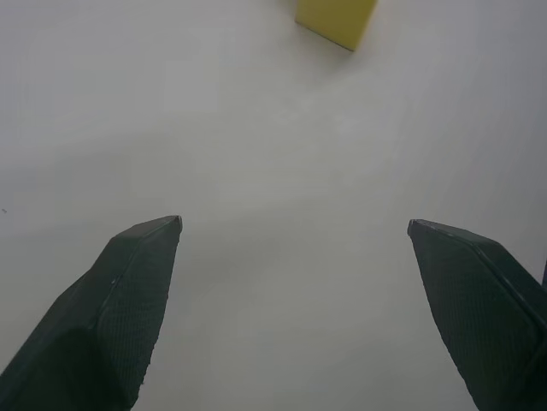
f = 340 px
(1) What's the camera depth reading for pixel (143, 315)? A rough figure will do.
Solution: 7 cm
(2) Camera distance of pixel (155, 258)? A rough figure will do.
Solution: 8 cm
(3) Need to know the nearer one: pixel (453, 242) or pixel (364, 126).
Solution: Pixel (453, 242)
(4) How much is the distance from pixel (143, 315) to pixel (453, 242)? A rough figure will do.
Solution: 7 cm
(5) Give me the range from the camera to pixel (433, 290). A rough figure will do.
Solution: 9 cm
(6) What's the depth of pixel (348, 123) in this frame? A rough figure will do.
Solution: 18 cm
